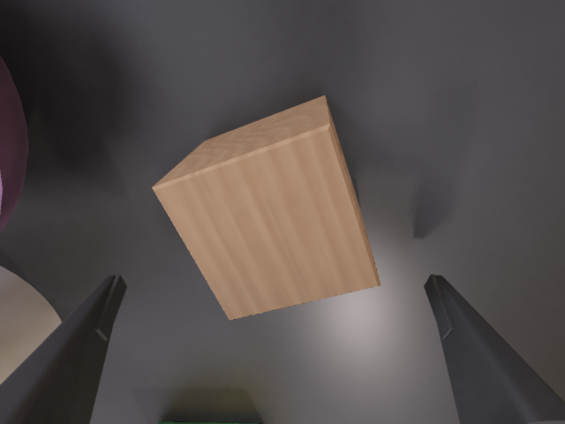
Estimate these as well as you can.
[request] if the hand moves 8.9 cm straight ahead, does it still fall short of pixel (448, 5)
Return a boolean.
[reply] False
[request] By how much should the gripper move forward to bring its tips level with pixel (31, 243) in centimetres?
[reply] 2.8 cm.
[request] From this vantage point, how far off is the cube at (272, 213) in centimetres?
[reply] 7.9 cm.
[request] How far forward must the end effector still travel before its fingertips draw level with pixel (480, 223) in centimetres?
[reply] 1.7 cm.
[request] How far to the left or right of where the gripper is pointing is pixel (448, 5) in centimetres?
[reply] Right by 4.9 cm.
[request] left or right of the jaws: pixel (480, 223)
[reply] Right.
